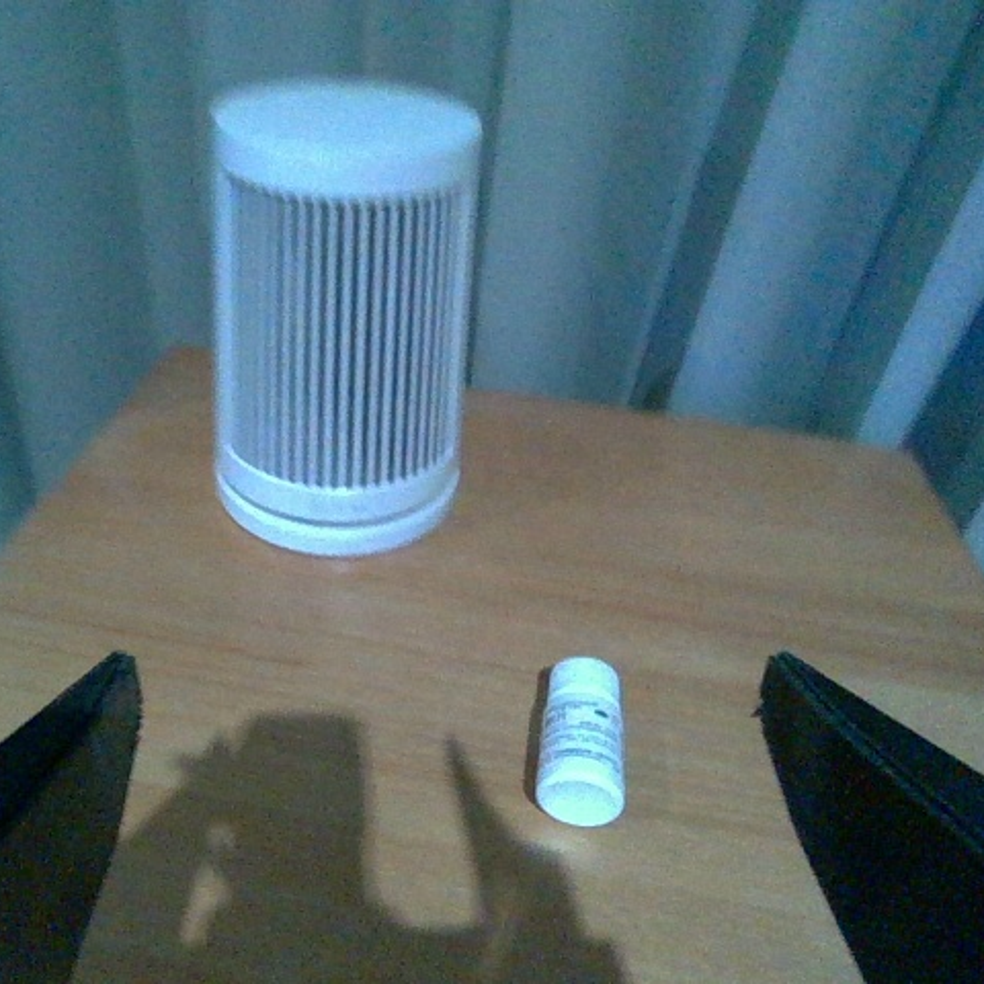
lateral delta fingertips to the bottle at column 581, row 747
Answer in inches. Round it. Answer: right: 2
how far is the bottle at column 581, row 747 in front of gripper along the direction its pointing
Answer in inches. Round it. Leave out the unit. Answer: 5
